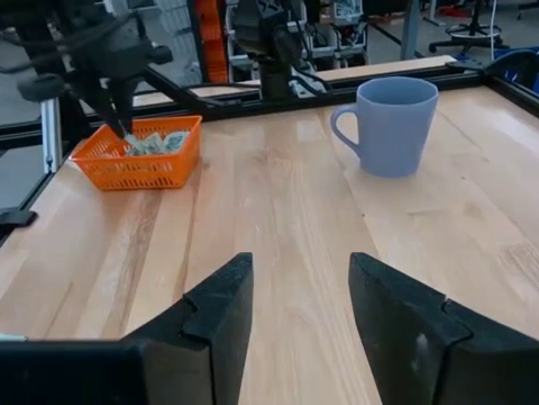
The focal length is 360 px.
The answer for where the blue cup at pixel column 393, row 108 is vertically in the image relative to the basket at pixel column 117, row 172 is up.
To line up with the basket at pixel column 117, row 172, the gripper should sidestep left.
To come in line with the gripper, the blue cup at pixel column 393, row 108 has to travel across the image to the left.
